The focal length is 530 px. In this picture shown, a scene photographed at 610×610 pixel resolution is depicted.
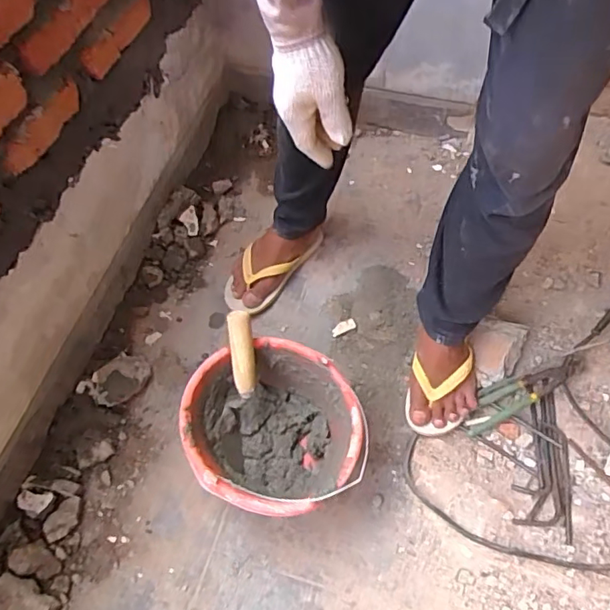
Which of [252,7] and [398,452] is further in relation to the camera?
[252,7]

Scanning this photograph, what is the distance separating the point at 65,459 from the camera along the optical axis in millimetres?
838

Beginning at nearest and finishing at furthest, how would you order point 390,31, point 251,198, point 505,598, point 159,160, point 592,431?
point 390,31 < point 505,598 < point 592,431 < point 159,160 < point 251,198

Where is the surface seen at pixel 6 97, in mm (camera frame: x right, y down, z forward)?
(-366, -254, 643)

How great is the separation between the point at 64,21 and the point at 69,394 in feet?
1.87

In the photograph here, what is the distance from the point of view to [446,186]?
1163mm

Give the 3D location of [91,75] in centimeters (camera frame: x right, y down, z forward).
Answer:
(-32.2, -34.6, 79.2)

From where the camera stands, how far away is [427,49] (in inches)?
41.26

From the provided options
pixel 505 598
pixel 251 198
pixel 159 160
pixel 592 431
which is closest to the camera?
pixel 505 598

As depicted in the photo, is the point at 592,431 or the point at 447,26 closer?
the point at 592,431

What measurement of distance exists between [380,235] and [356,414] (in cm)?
49.0

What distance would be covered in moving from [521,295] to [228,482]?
0.65 meters

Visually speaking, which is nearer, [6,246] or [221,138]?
[6,246]

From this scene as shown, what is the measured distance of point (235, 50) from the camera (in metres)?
1.14

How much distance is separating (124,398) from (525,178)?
693 millimetres

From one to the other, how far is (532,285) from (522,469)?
354mm

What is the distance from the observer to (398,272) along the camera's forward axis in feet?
3.41

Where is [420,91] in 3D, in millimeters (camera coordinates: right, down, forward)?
(247, -457, 1126)

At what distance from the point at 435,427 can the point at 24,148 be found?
0.72 metres

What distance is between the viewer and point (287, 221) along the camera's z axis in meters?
0.98

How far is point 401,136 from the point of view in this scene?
122.8 centimetres

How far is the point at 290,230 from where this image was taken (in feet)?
3.23

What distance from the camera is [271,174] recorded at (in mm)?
1208
